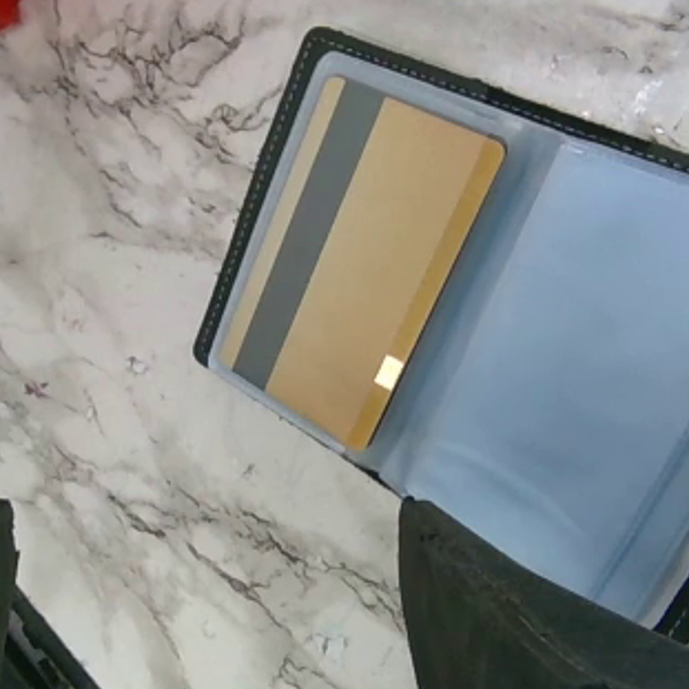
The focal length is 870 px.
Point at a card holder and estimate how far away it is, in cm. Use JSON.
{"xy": [616, 355], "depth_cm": 19.1}
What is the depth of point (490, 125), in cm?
20.5
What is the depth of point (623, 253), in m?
0.189
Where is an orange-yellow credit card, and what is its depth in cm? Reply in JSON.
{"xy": [375, 211], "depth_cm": 22.3}
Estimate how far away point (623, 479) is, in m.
0.192
